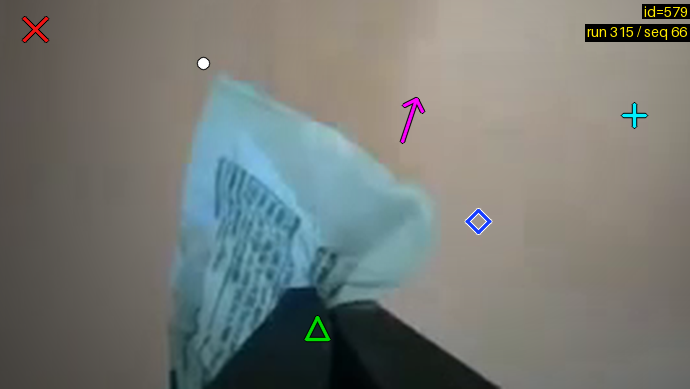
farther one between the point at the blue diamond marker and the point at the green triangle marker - the point at the blue diamond marker
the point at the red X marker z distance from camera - 6 in
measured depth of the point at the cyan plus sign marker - 5 in
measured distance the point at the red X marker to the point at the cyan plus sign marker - 4 in
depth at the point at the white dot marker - 6 in
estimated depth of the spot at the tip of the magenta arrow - 6 in
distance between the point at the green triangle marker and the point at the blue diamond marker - 2 in
